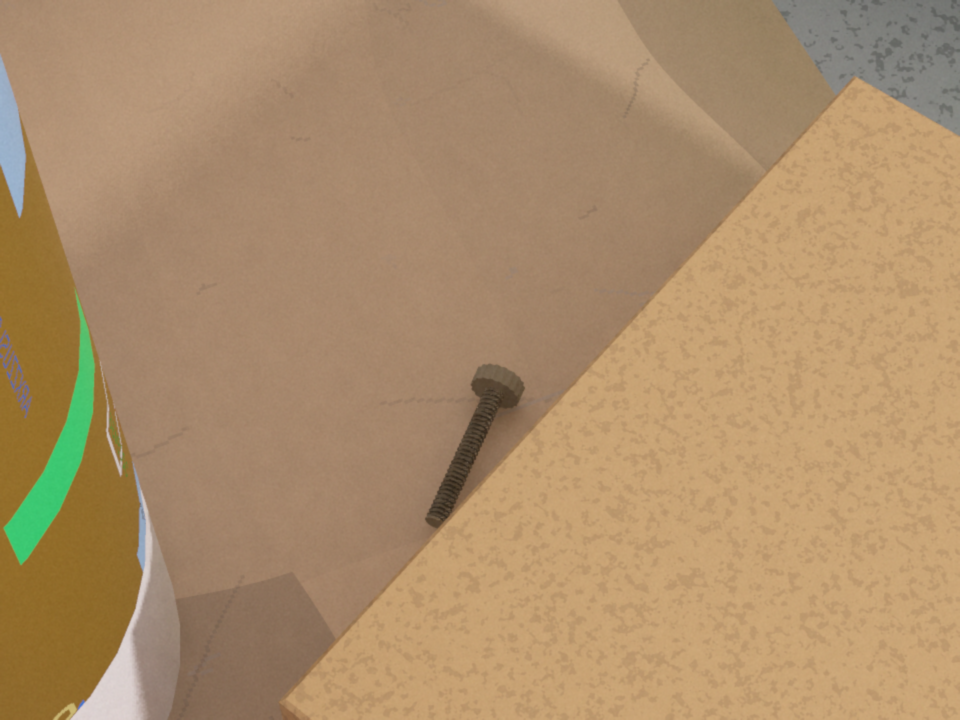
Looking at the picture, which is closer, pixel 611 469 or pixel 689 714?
pixel 689 714

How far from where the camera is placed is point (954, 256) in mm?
326

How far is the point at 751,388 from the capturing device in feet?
1.026

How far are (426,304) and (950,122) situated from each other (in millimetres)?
116

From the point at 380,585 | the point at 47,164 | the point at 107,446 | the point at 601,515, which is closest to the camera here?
the point at 107,446

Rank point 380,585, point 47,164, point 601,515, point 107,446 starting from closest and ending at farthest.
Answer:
1. point 107,446
2. point 601,515
3. point 380,585
4. point 47,164

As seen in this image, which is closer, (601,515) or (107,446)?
(107,446)

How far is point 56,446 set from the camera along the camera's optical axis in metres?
0.256

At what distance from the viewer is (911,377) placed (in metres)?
0.314

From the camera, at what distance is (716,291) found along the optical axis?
323 mm

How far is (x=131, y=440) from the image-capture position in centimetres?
36.8

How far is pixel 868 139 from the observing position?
1.112 feet

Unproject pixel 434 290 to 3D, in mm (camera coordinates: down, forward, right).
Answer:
(-13, 385, -9)

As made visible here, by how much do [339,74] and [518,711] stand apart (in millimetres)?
174

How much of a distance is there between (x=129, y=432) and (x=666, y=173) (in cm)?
11.9

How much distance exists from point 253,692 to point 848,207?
13.0 centimetres

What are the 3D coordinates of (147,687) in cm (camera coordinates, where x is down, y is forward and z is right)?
(5.3, 32.3, -5.4)

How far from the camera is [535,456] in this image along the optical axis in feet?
1.006

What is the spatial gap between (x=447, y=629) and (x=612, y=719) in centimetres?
2.8

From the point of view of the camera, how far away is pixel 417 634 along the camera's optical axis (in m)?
0.291

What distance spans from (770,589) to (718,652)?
13mm

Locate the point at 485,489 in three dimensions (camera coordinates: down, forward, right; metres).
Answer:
(0.020, 0.304, 0.001)

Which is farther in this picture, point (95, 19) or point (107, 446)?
point (95, 19)
